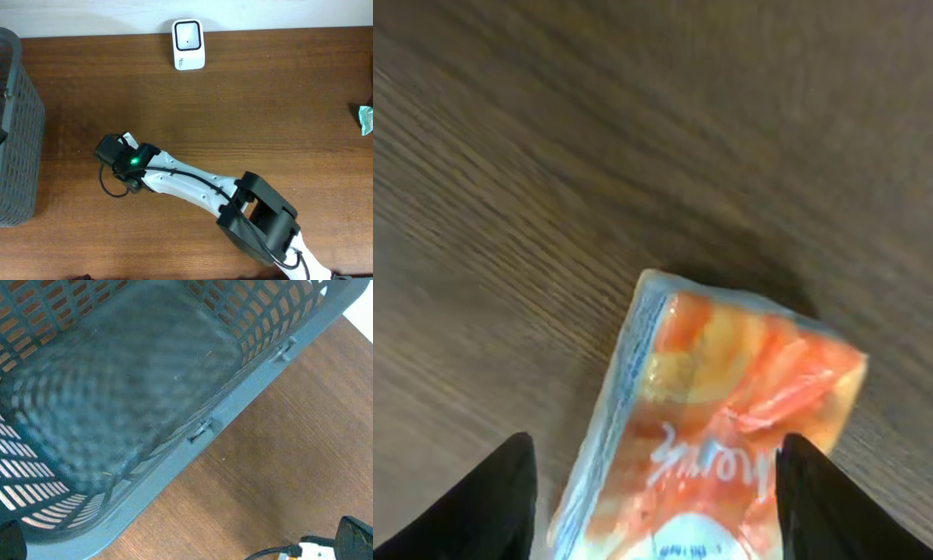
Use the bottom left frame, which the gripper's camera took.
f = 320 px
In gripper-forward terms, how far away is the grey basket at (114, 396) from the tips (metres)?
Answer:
0.401
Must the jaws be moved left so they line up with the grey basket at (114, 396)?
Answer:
yes
